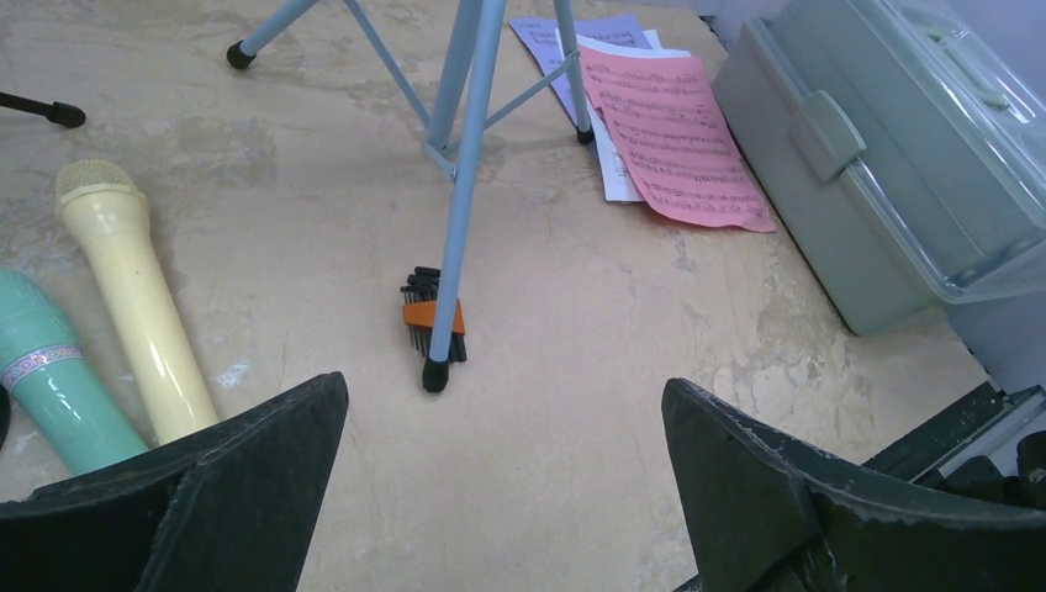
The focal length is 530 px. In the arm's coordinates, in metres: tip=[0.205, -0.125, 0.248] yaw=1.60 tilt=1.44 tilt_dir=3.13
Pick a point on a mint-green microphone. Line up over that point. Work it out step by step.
Mint-green microphone: pixel (49, 370)
Spot straight below the gripper: (395, 538)
Offset right in the picture ≈ -0.201 m
Offset up in the picture ≈ 0.066 m
Picture right, in the arm's axes = (cos(yaw), sin(yaw)) = (cos(1.60), sin(1.60)) = (-0.029, 1.000)
Picture up, in the arm's axes = (-sin(yaw), cos(yaw)) = (-1.000, -0.029)
Move = offset right × picture right + offset up × picture up = -0.201 × (-0.029, 1.000) + 0.066 × (-1.000, -0.029) = (-0.060, -0.203) m
Goal = tip + move = (0.205, -0.125) + (-0.060, -0.203) = (0.145, -0.328) m
Distance to move = √((-0.060)² + (-0.203)²) = 0.212 m
Lined up before moving (within 0.02 m)? 0.212 ≥ 0.02, so no
